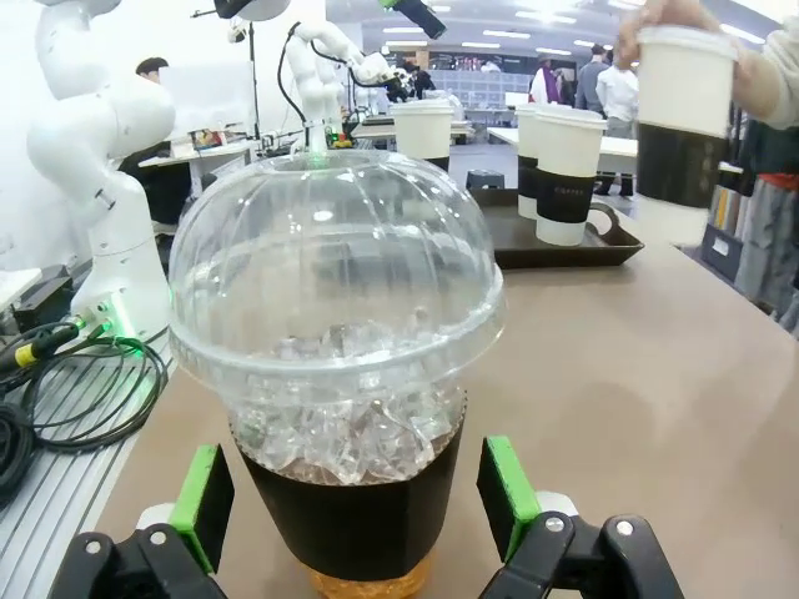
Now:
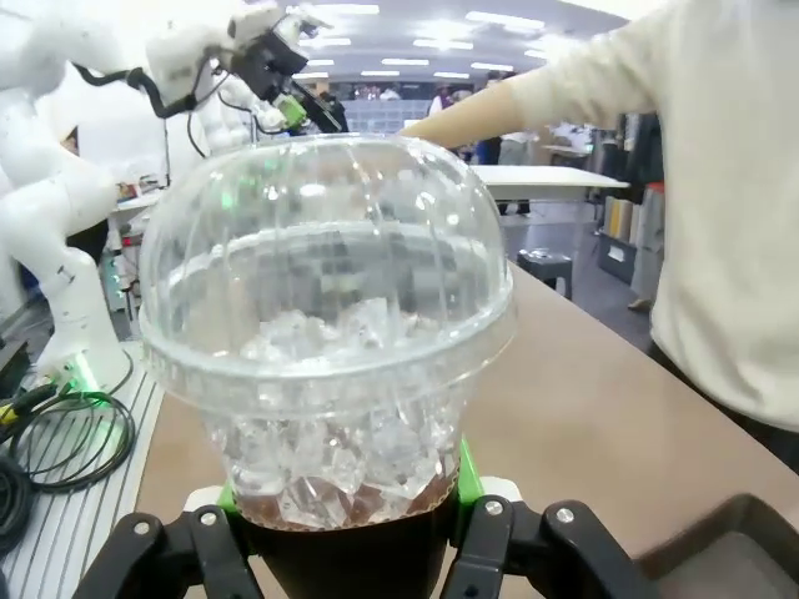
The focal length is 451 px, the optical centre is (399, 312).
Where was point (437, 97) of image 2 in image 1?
[540, 71]
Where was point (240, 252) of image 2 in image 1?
moved
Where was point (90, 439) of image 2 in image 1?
[114, 393]
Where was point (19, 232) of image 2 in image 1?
[52, 148]
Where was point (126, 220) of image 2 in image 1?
[209, 169]
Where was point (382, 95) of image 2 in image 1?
[483, 67]
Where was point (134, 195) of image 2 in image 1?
[218, 143]
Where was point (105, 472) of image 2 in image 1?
[122, 434]
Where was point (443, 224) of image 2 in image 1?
moved
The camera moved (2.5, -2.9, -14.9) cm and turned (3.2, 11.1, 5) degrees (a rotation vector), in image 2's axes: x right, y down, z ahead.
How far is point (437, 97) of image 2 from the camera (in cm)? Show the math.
In image 1: (540, 71)
Lens distortion: too large to triangulate
Depth by eye ≈ 578.4 cm
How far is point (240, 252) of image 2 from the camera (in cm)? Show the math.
In image 1: it moved, so can't triangulate
Depth by eye ≈ 8.2 cm
